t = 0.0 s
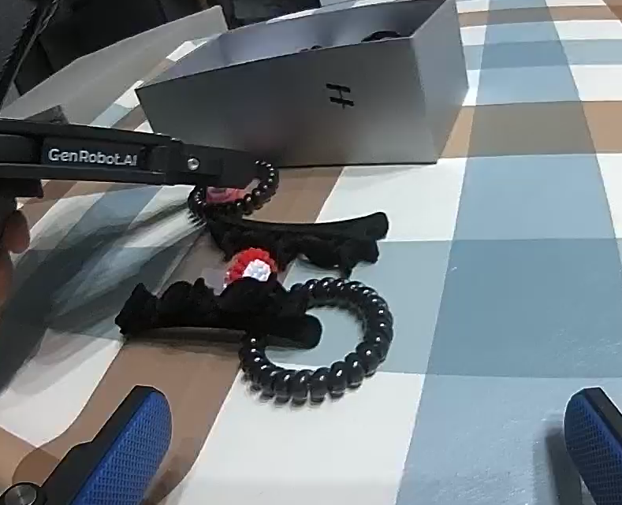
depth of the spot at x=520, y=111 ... 248 millimetres
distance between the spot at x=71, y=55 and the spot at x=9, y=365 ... 2539 millimetres
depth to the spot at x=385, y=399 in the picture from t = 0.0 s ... 137 millimetres
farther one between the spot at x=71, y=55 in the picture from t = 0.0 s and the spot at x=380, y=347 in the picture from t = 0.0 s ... the spot at x=71, y=55 in the picture from t = 0.0 s
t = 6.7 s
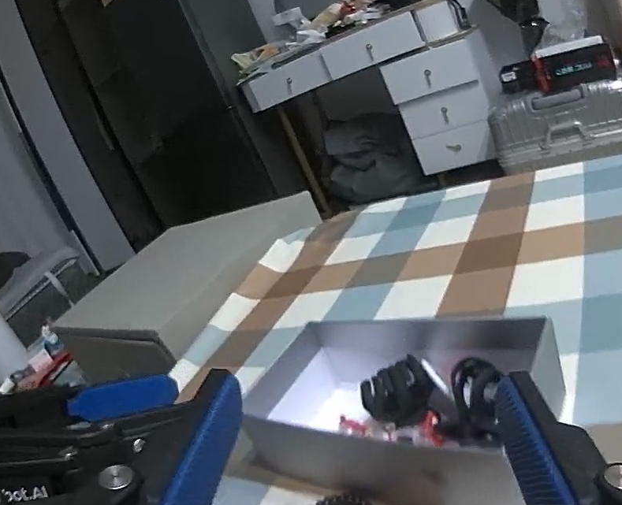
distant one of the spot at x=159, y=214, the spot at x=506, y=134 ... the spot at x=159, y=214
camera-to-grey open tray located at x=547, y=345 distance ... 231 millimetres
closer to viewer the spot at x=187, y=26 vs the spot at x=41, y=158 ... the spot at x=187, y=26
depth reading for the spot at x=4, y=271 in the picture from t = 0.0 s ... 171 millimetres
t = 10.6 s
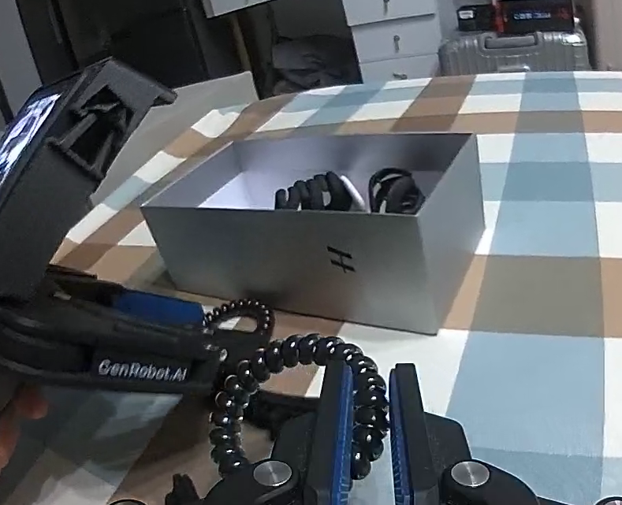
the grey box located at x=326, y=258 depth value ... 227 millimetres
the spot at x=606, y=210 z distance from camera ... 262 millimetres
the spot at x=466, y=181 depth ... 239 millimetres
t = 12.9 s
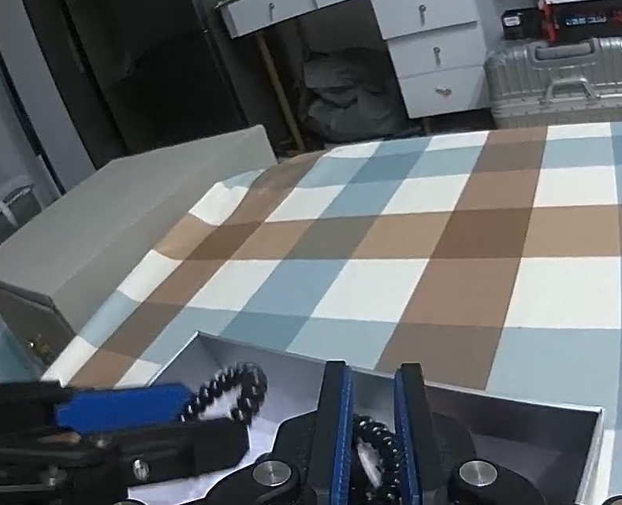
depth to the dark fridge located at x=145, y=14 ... 1869 millimetres
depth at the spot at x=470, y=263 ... 303 millimetres
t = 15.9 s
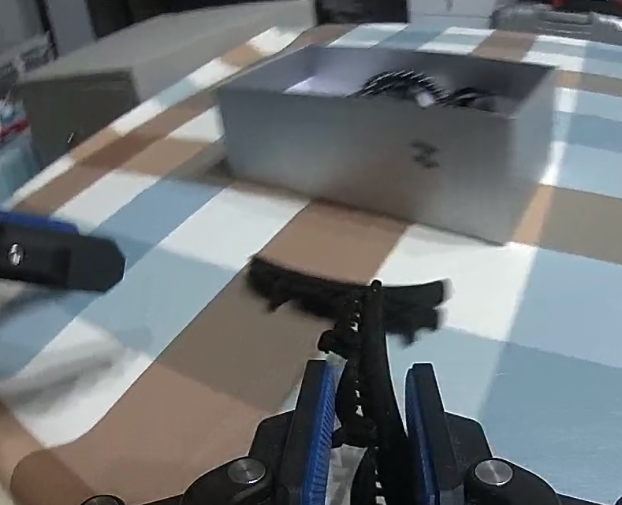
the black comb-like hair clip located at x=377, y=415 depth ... 111 millimetres
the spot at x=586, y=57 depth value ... 452 millimetres
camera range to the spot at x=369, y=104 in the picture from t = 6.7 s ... 2228 millimetres
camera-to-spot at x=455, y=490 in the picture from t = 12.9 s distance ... 73 millimetres
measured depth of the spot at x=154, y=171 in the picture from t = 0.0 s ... 169 millimetres
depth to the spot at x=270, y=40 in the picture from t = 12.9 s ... 1916 millimetres
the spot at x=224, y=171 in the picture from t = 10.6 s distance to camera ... 346 millimetres
